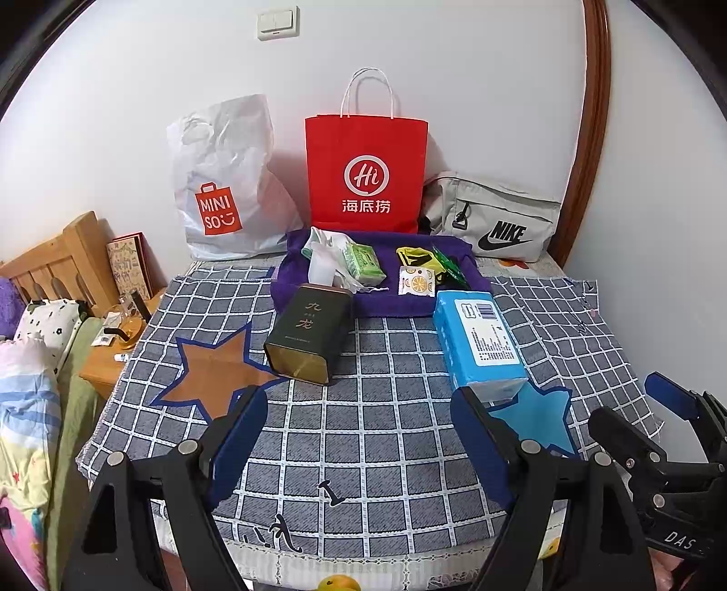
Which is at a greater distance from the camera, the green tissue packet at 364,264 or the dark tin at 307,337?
The green tissue packet.
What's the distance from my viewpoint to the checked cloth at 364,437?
29.2 cm.
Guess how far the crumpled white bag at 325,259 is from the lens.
41.0 cm.
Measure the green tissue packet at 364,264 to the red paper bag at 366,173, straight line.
19.0 cm.
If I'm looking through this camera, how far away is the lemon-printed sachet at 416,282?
46.4 cm.
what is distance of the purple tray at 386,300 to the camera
41.3 cm.
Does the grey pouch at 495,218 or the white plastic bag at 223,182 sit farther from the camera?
The grey pouch.
